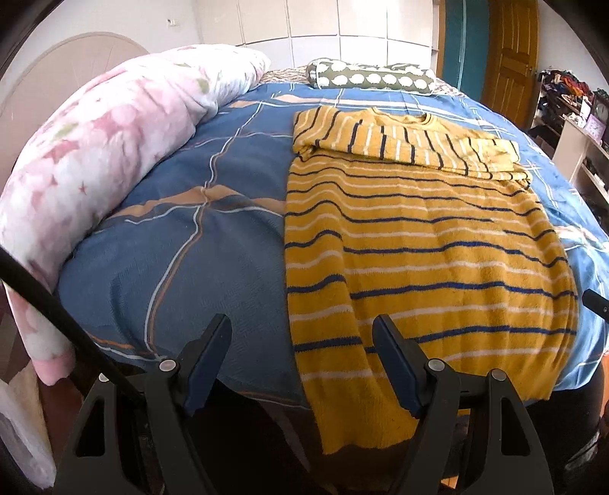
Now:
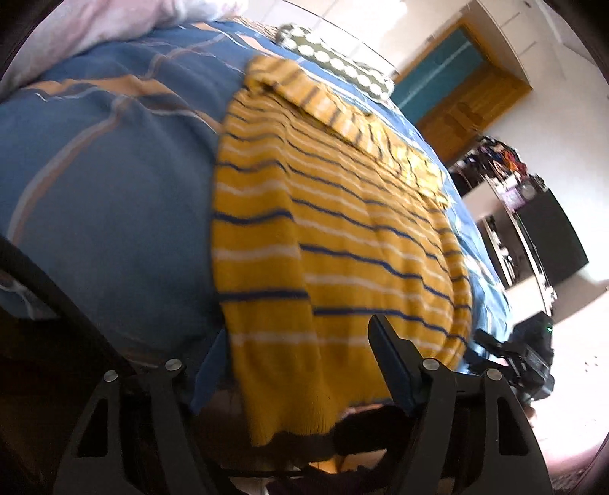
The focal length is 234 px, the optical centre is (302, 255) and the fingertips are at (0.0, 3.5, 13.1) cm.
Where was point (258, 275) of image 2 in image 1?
[321, 329]
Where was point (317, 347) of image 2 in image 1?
[371, 379]
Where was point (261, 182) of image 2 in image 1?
[316, 254]
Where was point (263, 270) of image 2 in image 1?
[324, 325]
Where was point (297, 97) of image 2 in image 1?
[342, 144]
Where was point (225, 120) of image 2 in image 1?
[285, 198]
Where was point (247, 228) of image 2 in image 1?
[311, 294]
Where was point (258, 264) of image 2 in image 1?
[320, 321]
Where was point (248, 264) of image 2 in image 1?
[314, 322]
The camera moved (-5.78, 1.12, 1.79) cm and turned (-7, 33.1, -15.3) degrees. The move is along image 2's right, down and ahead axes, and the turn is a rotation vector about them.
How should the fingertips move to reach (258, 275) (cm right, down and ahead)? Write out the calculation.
In image 1: (321, 329)
Lens distortion: small
With the camera's turn undone = (321, 329) rotated by (7, -33.1, 15.3) degrees = (158, 290)
Parallax in x = 158 - 258 = -100 px
Pixels from centre = 158 - 302 = -144 px
Depth = (focal length · move right - pixels from centre · move ahead) / parallax = (234 · (-5.78) - (-144) · 1.79) / (-100) = (-1352.52 - (-257.76)) / (-100) = -1094.76 / (-100) = 10.9 cm
Right of the camera = (x - centre x) · depth / focal length = (258 - 302) · 10.9 / 234 = -2.0 cm
Down from the camera = (y - centre y) · depth / focal length = (275 - 255) · 10.9 / 234 = 0.9 cm
Offset = (right, down, depth) - fingertips = (-2.0, 0.9, 10.9) - (0.0, 3.5, 13.1) = (-2.0, -2.6, -2.2) cm
Between the fingers? no
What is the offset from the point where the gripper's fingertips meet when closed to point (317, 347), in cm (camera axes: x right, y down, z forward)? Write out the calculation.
In image 1: (371, 379)
Lens distortion: large, but it mostly cancels out here
With the camera's turn undone = (371, 379) rotated by (7, -33.1, 15.3) degrees = (202, 343)
Parallax in x = 202 - 317 = -115 px
Pixels from centre = 202 - 302 = -100 px
Depth = (focal length · move right - pixels from centre · move ahead) / parallax = (234 · (-5.78) - (-100) · 1.79) / (-115) = (-1352.52 - (-179)) / (-115) = -1173.52 / (-115) = 10.2 cm
Right of the camera ≈ 0.7 cm
Down from the camera ≈ 4.3 cm
Offset = (right, down, depth) - fingertips = (0.7, 4.3, 10.2) - (0.0, 3.5, 13.1) = (0.7, 0.8, -2.9) cm
Between the fingers? maybe
